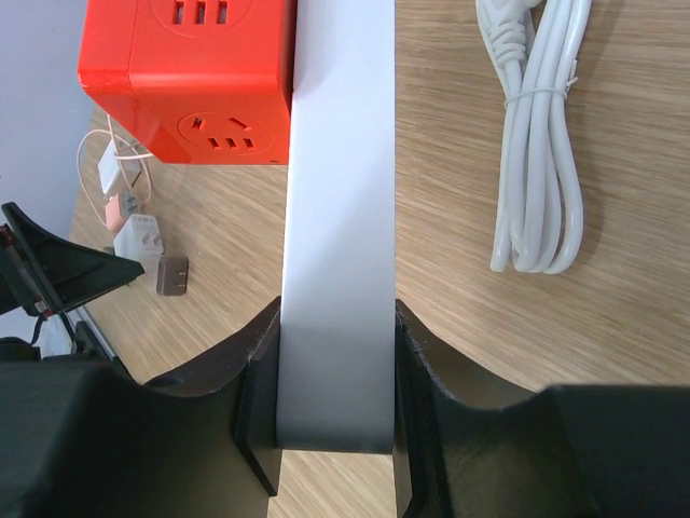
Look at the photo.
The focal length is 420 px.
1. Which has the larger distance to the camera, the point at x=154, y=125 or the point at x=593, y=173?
The point at x=593, y=173.
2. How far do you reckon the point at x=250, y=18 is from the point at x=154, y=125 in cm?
4.8 centimeters.
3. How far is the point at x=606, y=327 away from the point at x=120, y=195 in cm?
53.5 centimeters.
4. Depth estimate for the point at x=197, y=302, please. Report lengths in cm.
44.1 centimeters.
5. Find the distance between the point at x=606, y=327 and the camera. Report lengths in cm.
20.0 centimeters.
